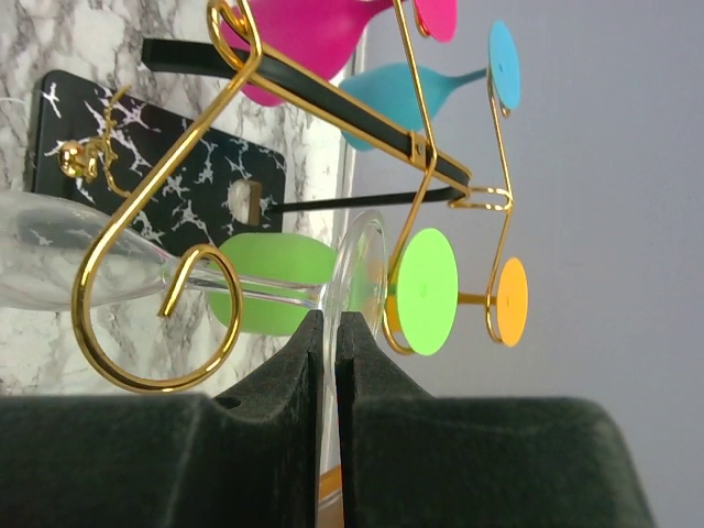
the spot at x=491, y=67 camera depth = 0.35m
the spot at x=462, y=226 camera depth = 0.58m
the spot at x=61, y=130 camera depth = 0.34m
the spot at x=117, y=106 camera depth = 0.37m
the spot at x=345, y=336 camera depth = 0.12m
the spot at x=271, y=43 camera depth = 0.32m
